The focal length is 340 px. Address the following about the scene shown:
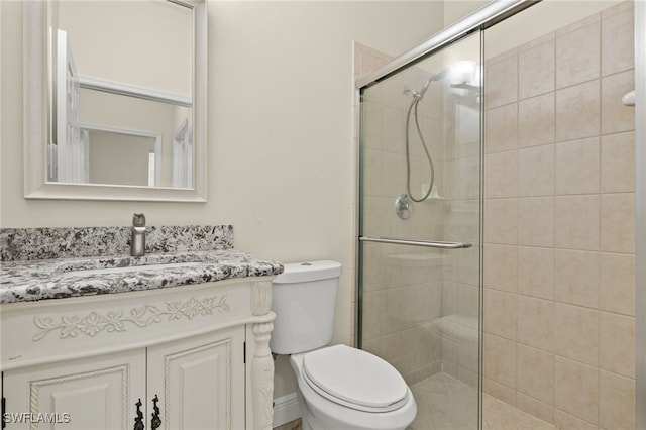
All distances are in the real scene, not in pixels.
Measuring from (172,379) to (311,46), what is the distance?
1569 mm

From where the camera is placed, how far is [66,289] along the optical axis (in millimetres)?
782

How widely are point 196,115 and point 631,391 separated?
85.5 inches

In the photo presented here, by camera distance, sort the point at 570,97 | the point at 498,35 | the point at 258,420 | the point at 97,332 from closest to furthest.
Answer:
the point at 97,332 → the point at 258,420 → the point at 570,97 → the point at 498,35

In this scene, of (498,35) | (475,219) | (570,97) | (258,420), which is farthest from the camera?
(498,35)

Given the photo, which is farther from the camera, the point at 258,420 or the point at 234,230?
the point at 234,230

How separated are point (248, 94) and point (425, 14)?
150cm

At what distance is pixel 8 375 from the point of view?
77 centimetres

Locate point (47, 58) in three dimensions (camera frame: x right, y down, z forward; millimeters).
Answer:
(-918, -524, 1141)

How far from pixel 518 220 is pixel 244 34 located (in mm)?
1695

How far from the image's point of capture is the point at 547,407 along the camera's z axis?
1.74 m

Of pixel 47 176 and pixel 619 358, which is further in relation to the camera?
pixel 619 358

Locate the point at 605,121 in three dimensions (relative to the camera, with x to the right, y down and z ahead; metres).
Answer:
(1.28, -0.42, 1.55)

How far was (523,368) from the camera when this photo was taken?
1.85 metres

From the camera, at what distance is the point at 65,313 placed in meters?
0.81

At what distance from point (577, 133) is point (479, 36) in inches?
30.3

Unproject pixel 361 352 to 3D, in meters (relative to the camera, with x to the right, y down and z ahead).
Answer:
(0.17, 0.60, 1.49)

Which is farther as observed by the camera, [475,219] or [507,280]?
[507,280]

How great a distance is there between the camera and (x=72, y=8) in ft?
3.89

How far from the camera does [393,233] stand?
5.72 ft

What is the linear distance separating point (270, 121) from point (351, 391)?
1178mm

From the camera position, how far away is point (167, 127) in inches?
53.9

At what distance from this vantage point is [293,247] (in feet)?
5.49
